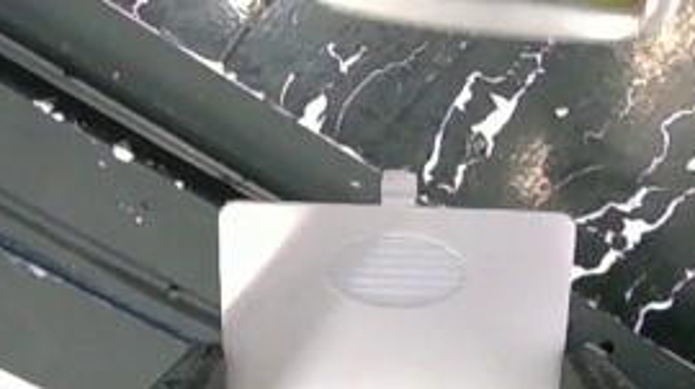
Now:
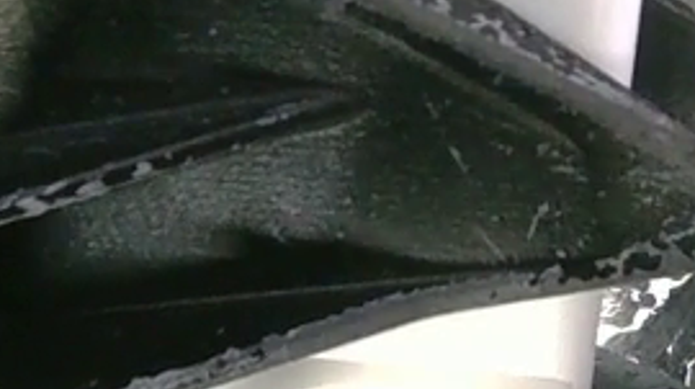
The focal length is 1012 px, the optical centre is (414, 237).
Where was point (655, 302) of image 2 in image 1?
[625, 245]
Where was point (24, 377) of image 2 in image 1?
moved
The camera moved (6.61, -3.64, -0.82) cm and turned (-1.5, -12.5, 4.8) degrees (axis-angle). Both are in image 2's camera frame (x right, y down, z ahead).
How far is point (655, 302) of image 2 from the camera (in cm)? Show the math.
Same point in image 1: (625, 245)
Lens distortion: small
With the camera's turn undone = (625, 245) rotated by (1.5, 12.5, -4.8) degrees = (869, 189)
Disparity in x = 869 - 655 = 214 px
Pixels from centre = 869 - 414 = 455 px
Depth = (focal length · move right - pixels from centre · move ahead) / disparity = (1012 · 6.61 - 455 · (-0.82)) / 214 = (6689.32 - (-373.1)) / 214 = 7062.42 / 214 = 33.0 cm
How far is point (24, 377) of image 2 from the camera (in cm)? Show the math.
Same point in image 1: it moved, so can't triangulate
Depth by eye ≈ 9.9 cm
